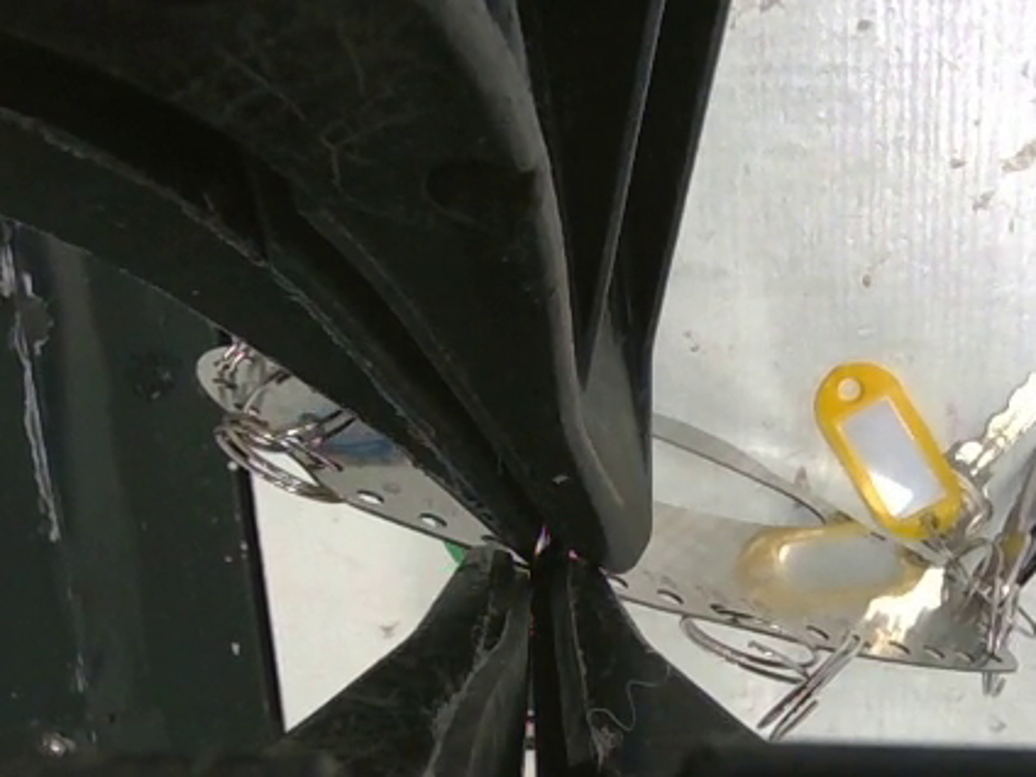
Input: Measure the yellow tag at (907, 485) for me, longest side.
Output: 0.052 m
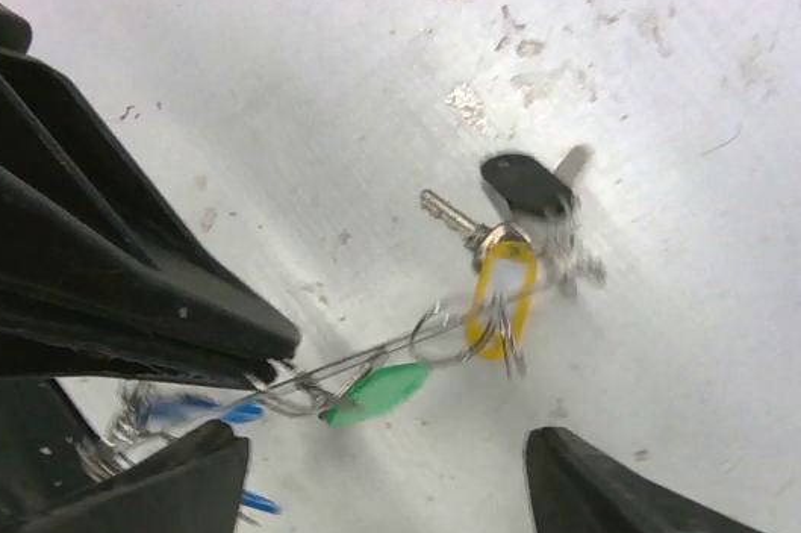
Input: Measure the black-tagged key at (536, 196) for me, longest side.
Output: 0.036 m
